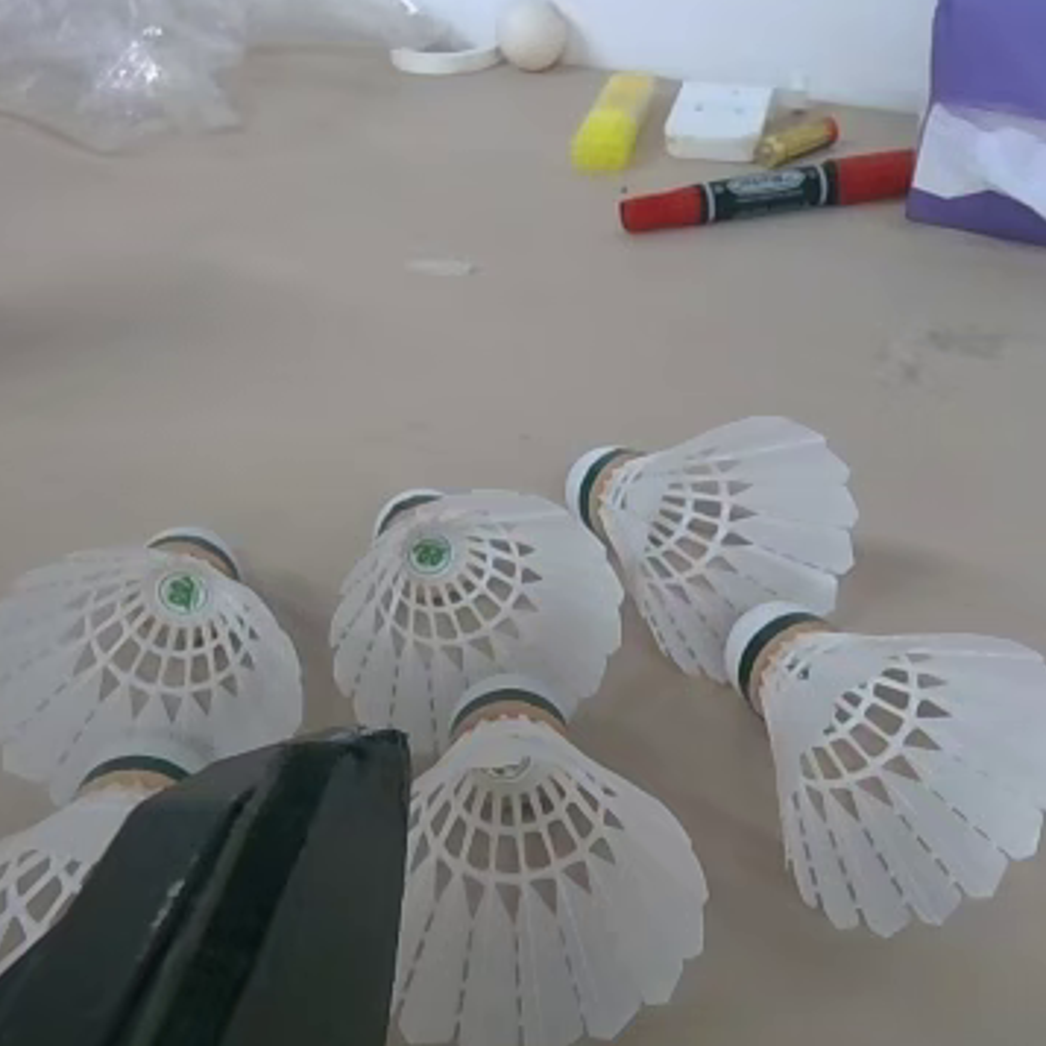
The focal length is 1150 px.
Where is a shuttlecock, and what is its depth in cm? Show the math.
Pixel: (731, 520)
Endpoints: (627, 584), (832, 452)
Span in pixels = sqrt((832 - 627)**2 + (584 - 452)**2) = 244 px
Physical span ~ 5.8 cm
Distance = focal length * physical span / span in pixels = 1150 * 5.8 / 244 = 27.3 cm
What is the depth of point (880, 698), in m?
0.22
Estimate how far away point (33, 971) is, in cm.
6.1
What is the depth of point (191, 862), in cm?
6.8
